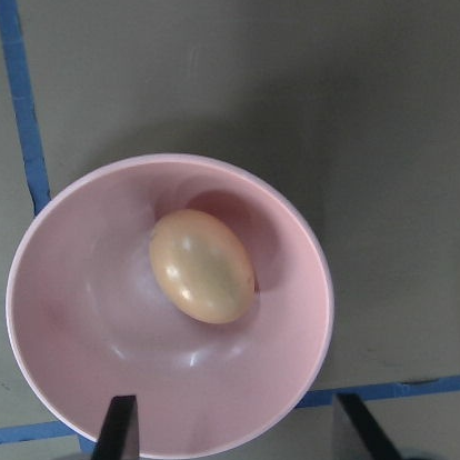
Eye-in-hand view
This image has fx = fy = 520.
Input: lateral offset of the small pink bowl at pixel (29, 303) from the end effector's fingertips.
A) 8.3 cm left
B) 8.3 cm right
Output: A) 8.3 cm left
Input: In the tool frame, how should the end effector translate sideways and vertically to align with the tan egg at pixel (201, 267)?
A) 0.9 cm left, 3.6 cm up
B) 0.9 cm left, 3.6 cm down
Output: A) 0.9 cm left, 3.6 cm up
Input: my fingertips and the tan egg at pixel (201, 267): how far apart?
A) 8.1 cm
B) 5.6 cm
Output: A) 8.1 cm
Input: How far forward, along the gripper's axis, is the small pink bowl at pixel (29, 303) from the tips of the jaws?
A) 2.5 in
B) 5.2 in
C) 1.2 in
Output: A) 2.5 in
